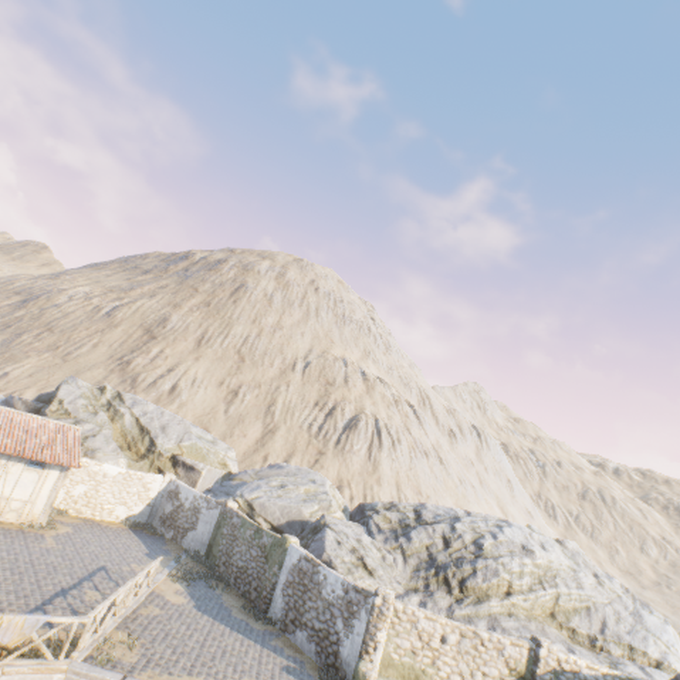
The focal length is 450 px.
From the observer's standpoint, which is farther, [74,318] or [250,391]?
[74,318]

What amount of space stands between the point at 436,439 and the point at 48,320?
5956 cm

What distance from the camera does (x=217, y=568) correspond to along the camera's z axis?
24008 mm

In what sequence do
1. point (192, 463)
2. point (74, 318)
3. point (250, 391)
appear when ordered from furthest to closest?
point (74, 318)
point (250, 391)
point (192, 463)

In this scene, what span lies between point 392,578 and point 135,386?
41933 mm

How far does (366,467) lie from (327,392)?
1525cm

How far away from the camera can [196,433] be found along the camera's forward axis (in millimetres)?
34986

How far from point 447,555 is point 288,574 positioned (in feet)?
29.4

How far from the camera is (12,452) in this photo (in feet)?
69.4

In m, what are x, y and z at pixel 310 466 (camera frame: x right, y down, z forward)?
(-3.20, 13.86, 50.58)

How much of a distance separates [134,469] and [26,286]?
65.0m

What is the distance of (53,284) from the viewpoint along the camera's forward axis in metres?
78.9

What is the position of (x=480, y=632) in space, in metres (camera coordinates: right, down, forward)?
(5.00, 10.36, 16.41)

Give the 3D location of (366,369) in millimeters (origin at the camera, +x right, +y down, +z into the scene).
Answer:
(4697, 5087, 77556)

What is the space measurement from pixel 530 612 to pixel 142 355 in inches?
2077

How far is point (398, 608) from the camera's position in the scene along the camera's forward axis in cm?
1632

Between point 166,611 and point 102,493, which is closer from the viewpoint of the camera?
point 166,611

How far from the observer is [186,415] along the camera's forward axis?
5291 cm

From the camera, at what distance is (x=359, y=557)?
2231cm

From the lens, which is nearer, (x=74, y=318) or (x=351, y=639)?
(x=351, y=639)

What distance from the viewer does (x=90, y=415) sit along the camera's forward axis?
1283 inches

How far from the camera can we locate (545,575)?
79.2 feet

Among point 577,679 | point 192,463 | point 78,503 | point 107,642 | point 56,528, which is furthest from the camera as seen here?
point 192,463
